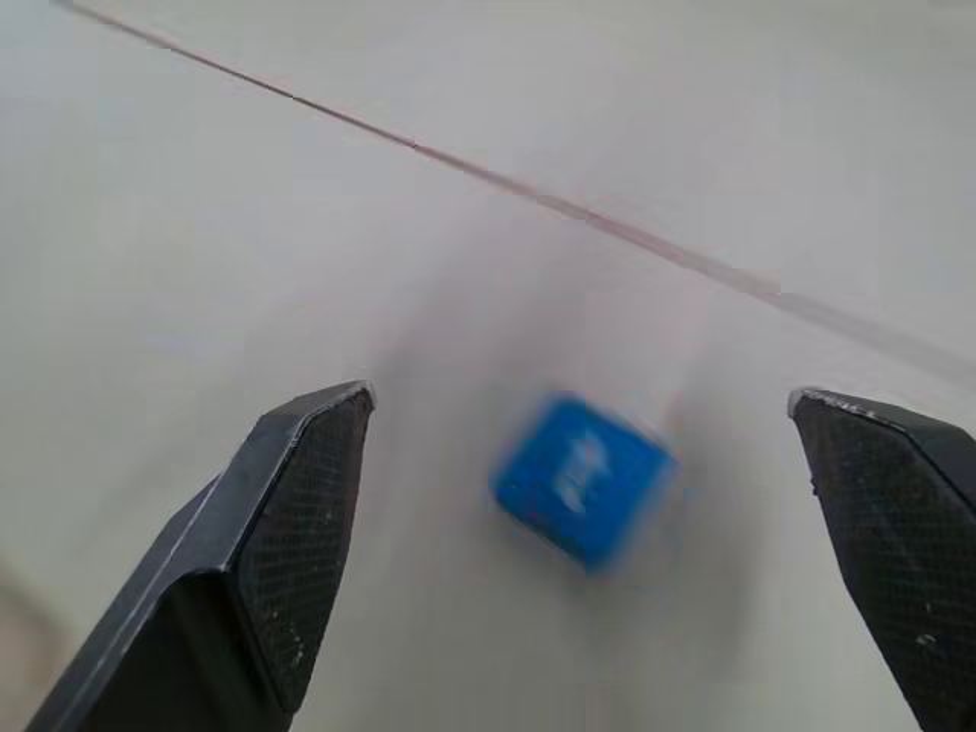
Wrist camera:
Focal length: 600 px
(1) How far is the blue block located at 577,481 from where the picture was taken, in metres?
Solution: Roughly 0.122 m.
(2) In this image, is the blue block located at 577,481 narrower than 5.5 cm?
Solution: yes
